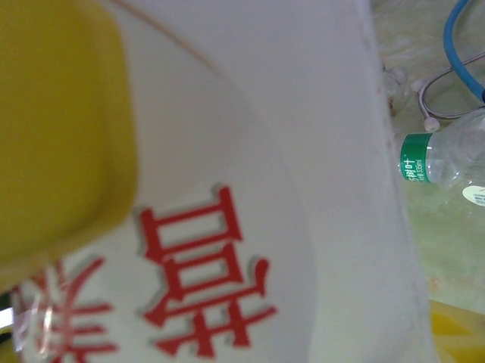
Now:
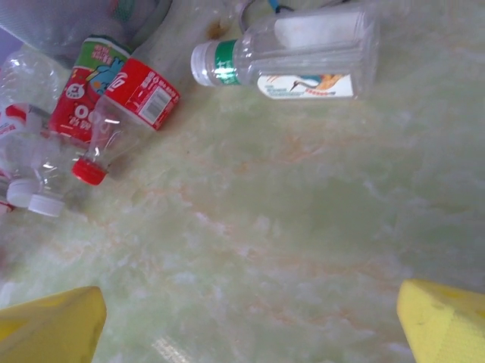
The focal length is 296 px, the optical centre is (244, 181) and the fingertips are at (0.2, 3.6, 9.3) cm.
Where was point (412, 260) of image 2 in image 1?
out of view
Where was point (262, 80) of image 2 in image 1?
[472, 189]
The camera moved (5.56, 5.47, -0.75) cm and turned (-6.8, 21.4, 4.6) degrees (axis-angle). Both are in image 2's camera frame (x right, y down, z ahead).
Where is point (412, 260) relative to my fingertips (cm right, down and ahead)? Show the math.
In image 1: out of view, so can't triangulate
Depth by eye ≈ 19.5 cm
Right of the camera = (x - centre x) * depth / focal length = (412 - 244) * 19.5 / 296 = 11.1 cm
Down from the camera = (y - centre y) * depth / focal length = (260 - 181) * 19.5 / 296 = 5.2 cm
Offset = (right, down, depth) - fingertips = (11.1, 5.2, 19.5) - (0.2, 3.6, 9.3) = (10.9, 1.6, 10.2) cm
Between the fingers? no
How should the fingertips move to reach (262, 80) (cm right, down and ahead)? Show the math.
In image 1: (472, 189)
Lens distortion: small
Without the rotation = (472, 189) rotated by (6.8, -21.4, -4.6) degrees = (330, 144)
Shift in x = 330 - 262 = 68 px
Pixels from centre = 330 - 244 = 86 px
Depth = (focal length * move right - pixels from centre * move ahead) / shift = (296 * 5.56 - 86 * (-0.75)) / 68 = (1645.76 - (-64.5)) / 68 = 1710.26 / 68 = 25.2 cm
Right of the camera = (x - centre x) * depth / focal length = (262 - 244) * 25.2 / 296 = 1.5 cm
Down from the camera = (y - centre y) * depth / focal length = (80 - 181) * 25.2 / 296 = -8.6 cm
Offset = (right, down, depth) - fingertips = (1.5, -8.6, 25.2) - (0.2, 3.6, 9.3) = (1.3, -12.2, 15.9) cm
Between the fingers? no
